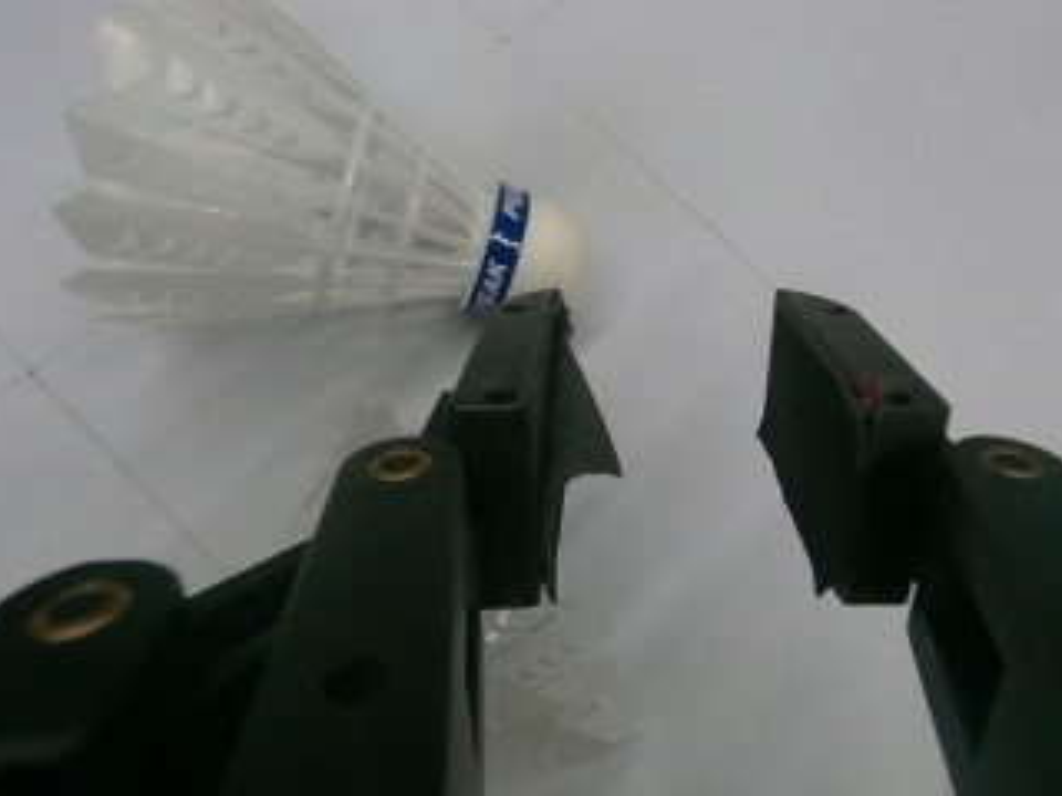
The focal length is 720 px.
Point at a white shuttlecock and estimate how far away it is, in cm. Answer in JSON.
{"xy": [270, 203], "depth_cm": 10.7}
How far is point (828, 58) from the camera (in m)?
0.185
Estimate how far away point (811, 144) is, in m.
0.176
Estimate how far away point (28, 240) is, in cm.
14.0
